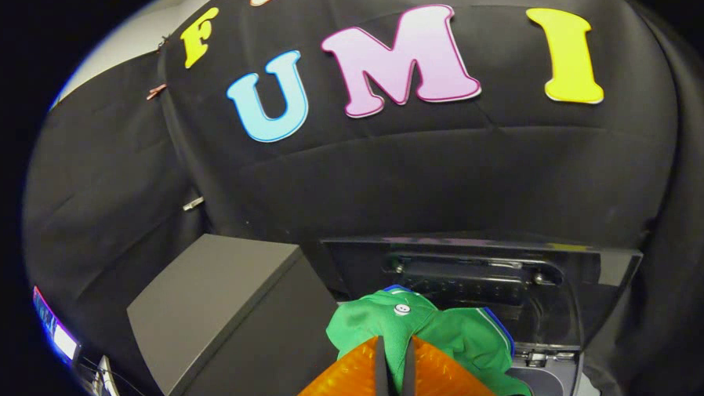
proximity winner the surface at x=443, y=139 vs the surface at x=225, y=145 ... The surface at x=443, y=139.
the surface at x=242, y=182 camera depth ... 100 cm.
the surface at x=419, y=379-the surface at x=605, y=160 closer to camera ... The surface at x=419, y=379.
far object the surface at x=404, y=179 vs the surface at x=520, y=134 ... The surface at x=404, y=179.
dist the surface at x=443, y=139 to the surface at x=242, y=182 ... 78 cm.
